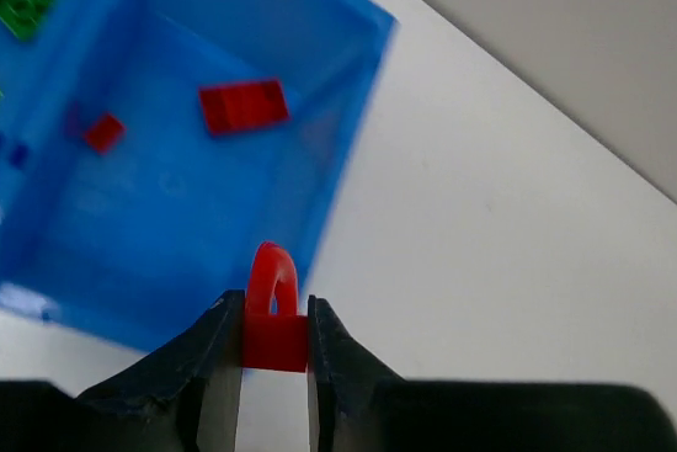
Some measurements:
How long is the tiny red lego seen at column 246, row 106 physically?
[1] 4.0 centimeters [2] 2.6 centimeters [3] 1.7 centimeters [4] 6.2 centimeters
4
Before I do anything, I need to know how wide the tiny red lego seen at column 246, row 106 is.
[1] 2.1 centimeters [2] 3.2 centimeters [3] 1.4 centimeters
2
How far back from the lens is the smooth blue plastic bin seen at column 115, row 245?
[1] 135.2 centimeters [2] 32.2 centimeters [3] 277.2 centimeters [4] 66.0 centimeters
2
